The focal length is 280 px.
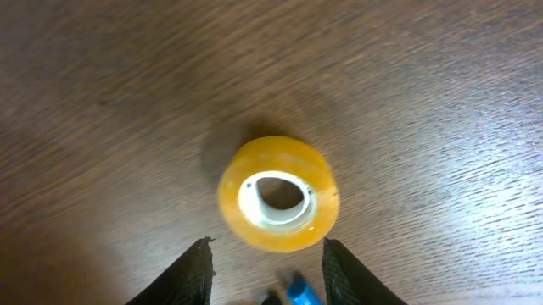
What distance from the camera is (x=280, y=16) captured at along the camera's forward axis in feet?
0.39

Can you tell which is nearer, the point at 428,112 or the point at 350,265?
the point at 350,265

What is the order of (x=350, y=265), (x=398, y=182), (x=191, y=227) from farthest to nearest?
(x=191, y=227) > (x=398, y=182) > (x=350, y=265)

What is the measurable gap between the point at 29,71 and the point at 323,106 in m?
0.15

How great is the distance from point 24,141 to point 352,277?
192 mm

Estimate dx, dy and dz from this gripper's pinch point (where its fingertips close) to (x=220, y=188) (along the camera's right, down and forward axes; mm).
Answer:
(-23, -17, 38)

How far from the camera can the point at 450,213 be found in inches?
5.53

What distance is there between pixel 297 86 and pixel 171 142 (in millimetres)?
72

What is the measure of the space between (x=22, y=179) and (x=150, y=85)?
0.371 ft

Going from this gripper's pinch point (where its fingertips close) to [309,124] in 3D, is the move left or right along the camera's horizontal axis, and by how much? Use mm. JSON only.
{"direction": "right", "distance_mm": 20}

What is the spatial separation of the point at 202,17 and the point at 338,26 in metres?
0.06

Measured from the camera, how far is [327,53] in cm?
12.0

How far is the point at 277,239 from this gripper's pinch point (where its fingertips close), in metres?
0.04

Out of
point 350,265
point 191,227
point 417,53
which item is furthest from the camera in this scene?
point 191,227

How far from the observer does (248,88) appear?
5.14 inches

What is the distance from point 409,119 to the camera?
126 millimetres

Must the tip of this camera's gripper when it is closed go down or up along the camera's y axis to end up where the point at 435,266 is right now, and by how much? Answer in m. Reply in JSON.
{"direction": "down", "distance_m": 0.030}

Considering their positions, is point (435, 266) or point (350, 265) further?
point (435, 266)

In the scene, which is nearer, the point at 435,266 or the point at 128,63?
the point at 128,63

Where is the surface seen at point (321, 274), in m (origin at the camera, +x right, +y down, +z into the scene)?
(0.032, 0.075, 0.167)

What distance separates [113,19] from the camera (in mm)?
127

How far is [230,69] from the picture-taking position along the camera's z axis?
128 millimetres

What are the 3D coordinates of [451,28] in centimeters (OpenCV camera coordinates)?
(7.4, -5.0, 11.0)

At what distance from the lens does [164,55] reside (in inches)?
5.11

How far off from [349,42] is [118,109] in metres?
0.12

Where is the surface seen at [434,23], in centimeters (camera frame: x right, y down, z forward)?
(6.7, -5.2, 11.1)

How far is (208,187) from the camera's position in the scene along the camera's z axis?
0.507ft
